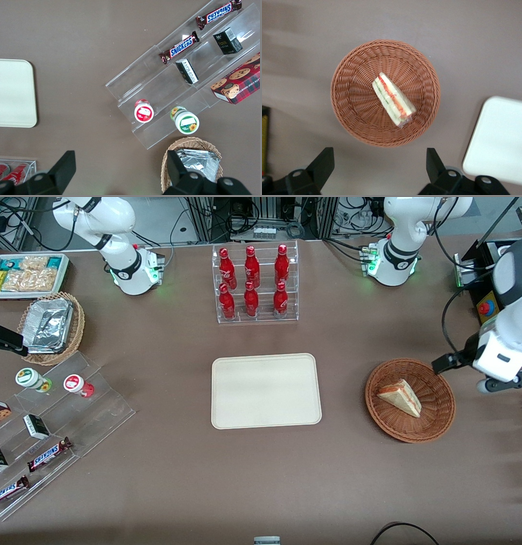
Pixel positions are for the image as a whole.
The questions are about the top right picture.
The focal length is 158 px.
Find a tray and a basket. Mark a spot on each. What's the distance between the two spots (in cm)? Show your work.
Tray: pixel (499, 142), depth ≈ 49.9 cm
Basket: pixel (352, 122), depth ≈ 46.1 cm
Offset across the image ≈ 46.6 cm
Depth offset = 49.9 - 46.1 = 3.8 cm
Distance = sqrt(offset across the image^2 + depth offset^2) = sqrt(46.6^2 + 3.8^2) = 46.8 cm
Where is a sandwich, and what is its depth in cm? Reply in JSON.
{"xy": [392, 99], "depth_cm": 37.6}
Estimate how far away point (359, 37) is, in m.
0.44
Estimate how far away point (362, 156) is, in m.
0.53
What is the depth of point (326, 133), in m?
0.51
